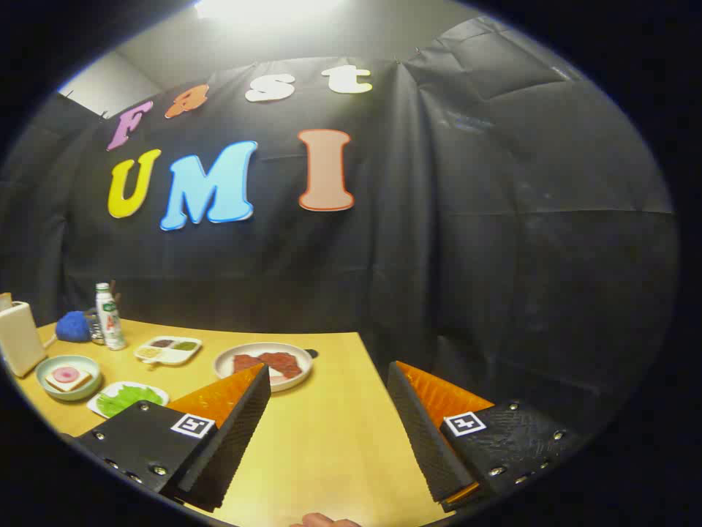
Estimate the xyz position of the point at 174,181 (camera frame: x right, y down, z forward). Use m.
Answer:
(-0.596, -0.337, 0.613)

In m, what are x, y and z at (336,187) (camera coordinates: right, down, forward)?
(-0.037, -0.232, 0.609)

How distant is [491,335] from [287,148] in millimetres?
827

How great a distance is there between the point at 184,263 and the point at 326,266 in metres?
0.456

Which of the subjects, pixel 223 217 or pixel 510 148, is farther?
pixel 223 217

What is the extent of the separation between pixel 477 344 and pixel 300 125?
2.882 feet

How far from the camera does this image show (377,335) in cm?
66.1

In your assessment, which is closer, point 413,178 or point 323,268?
point 413,178

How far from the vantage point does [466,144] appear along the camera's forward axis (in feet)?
1.519

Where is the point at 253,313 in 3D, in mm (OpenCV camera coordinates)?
(-281, 165, 639)

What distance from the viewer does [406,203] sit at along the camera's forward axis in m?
0.572

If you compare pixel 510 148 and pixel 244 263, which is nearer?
pixel 510 148

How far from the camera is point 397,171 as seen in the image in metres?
0.545

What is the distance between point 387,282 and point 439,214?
245mm

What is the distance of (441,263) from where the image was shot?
60.4cm

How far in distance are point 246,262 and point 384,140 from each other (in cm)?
53.7

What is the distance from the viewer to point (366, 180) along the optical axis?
0.584 metres

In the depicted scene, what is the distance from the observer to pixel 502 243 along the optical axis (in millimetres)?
523

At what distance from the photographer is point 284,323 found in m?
0.642

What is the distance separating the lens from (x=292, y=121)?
59.6 cm

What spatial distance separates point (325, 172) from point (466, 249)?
0.436 metres
